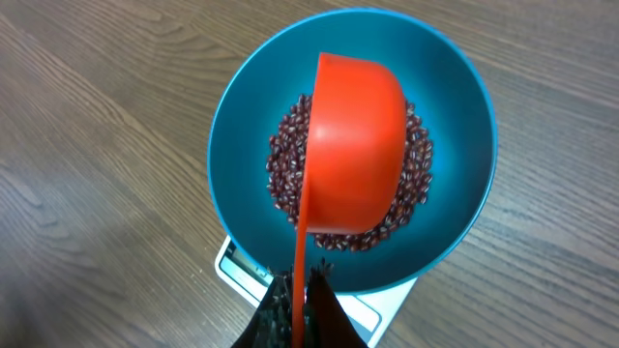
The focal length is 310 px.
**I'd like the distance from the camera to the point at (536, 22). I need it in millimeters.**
249mm

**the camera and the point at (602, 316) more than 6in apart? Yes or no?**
yes

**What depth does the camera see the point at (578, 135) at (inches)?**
9.0in

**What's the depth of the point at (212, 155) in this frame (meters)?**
0.205m

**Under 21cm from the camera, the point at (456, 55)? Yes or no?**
yes

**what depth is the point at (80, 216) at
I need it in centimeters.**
37.3cm

